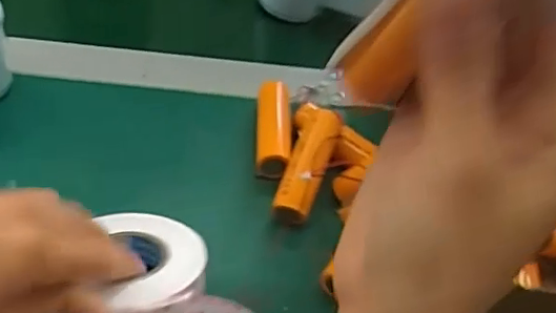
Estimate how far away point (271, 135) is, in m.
0.394
